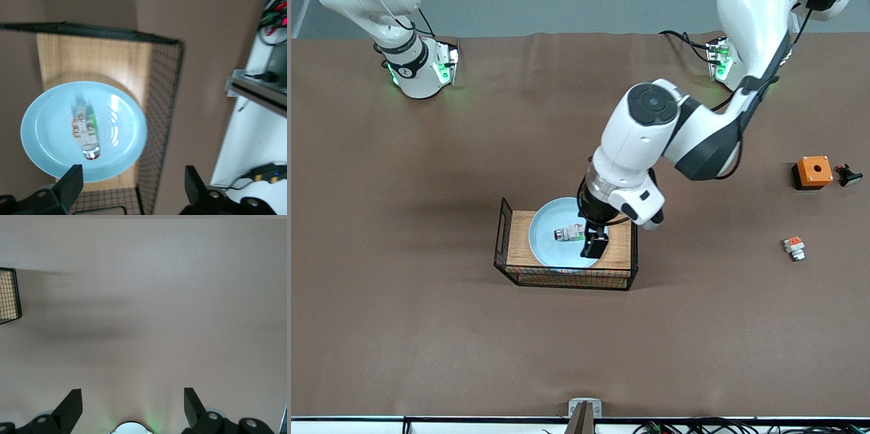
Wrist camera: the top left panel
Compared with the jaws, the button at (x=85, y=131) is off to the left.
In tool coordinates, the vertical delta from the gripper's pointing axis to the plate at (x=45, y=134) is 14 millimeters up.
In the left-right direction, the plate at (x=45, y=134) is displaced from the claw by 144 millimeters to the left.
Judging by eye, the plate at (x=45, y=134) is 267 millimeters from the camera.
